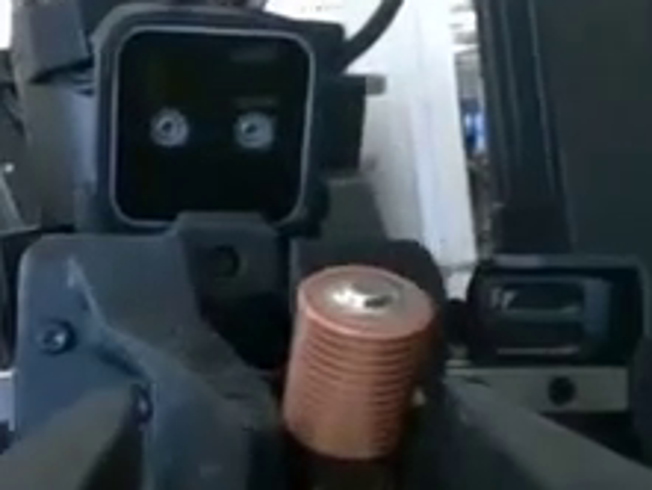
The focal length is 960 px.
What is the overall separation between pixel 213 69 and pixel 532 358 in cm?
9.2

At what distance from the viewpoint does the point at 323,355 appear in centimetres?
10.7

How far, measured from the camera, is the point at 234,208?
0.691ft

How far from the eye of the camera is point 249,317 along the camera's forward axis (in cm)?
19.0

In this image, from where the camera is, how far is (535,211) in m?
0.65

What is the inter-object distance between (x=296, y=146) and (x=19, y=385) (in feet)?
0.27

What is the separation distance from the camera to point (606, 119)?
10.205ft

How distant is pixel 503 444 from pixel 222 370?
55 mm

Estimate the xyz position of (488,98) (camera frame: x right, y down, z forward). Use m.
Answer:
(0.107, -0.098, 0.664)

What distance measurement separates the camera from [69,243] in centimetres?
16.5

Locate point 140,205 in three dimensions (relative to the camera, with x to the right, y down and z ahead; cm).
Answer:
(-4.0, -0.9, 20.3)

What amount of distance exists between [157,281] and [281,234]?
5.4 cm

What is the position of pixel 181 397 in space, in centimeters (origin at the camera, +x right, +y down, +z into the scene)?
(-2.0, 2.1, 13.1)

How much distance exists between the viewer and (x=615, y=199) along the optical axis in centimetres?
309.2

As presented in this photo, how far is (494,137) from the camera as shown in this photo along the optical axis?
0.66 meters

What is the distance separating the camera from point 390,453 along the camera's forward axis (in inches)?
4.37
